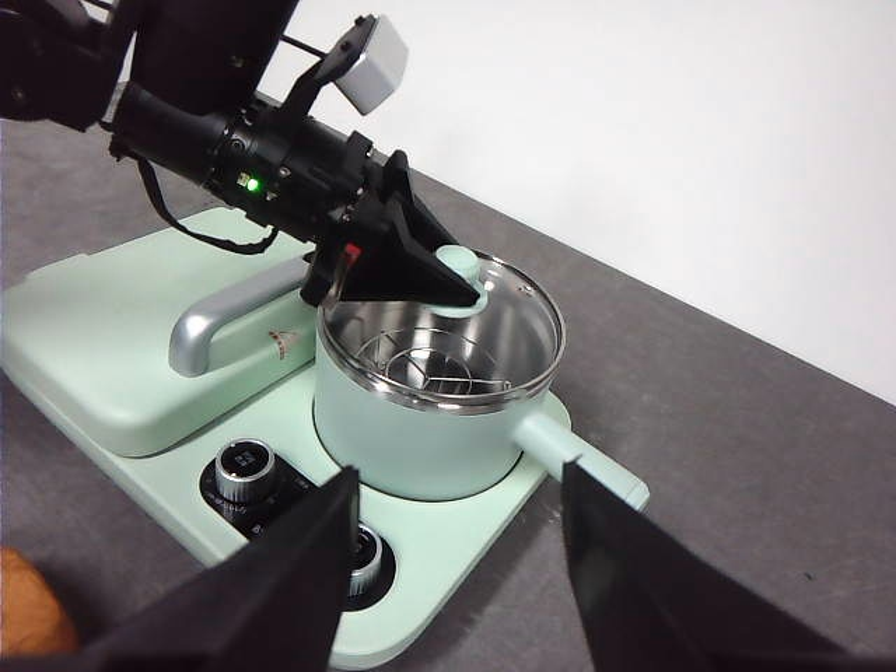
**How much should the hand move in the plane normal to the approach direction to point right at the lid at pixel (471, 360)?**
right by 0.8 centimetres, down by 10.9 centimetres

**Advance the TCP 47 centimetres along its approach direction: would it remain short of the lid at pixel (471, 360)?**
nope

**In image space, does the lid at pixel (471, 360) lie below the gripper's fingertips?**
nope

